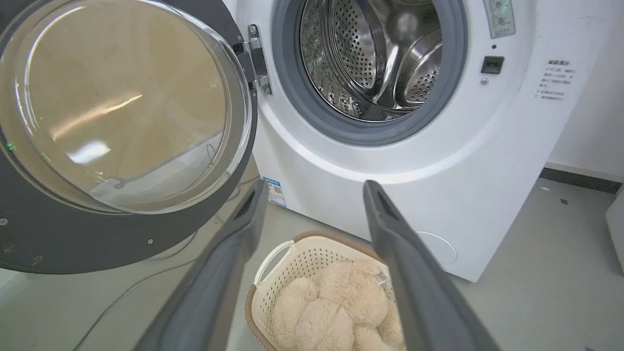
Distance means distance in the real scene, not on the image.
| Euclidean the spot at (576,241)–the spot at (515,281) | 23.5 centimetres |
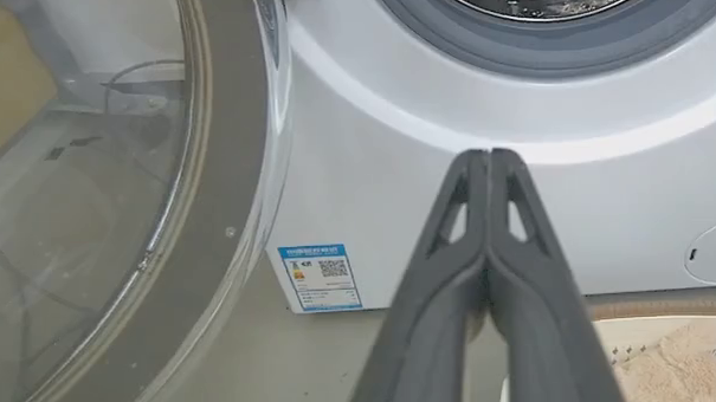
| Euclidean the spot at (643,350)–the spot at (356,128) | 31.6 centimetres |
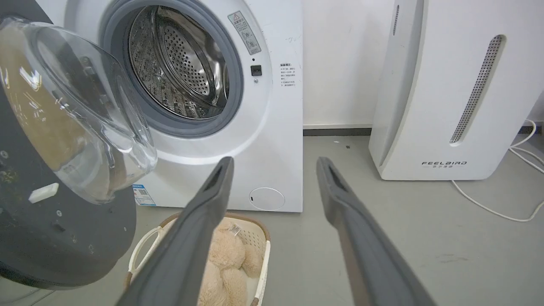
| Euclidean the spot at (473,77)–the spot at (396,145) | 26.2 centimetres |
